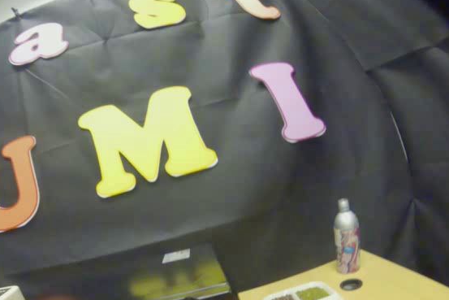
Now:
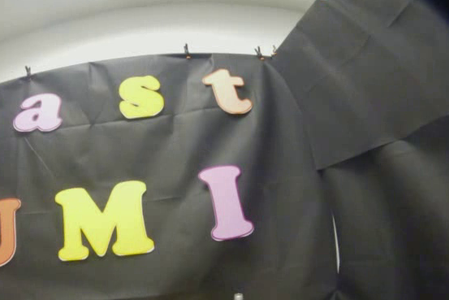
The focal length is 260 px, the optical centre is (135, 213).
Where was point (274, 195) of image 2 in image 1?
[332, 95]
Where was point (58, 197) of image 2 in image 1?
[81, 122]
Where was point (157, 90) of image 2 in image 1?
[173, 1]
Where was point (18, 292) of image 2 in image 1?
[54, 252]
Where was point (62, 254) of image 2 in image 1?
[102, 189]
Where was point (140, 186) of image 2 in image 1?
[183, 91]
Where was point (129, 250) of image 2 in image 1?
[187, 167]
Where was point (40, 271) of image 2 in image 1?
[76, 218]
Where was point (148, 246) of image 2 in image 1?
[211, 159]
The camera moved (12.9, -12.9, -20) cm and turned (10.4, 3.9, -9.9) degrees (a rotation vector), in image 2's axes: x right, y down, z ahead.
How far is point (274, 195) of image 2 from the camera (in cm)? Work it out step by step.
Match in image 1: (332, 95)
Lens distortion: too large to triangulate
Estimated depth: about 86.5 cm
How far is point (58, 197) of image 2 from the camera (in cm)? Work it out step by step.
Match in image 1: (81, 122)
Lens distortion: too large to triangulate
Estimated depth: about 93.5 cm
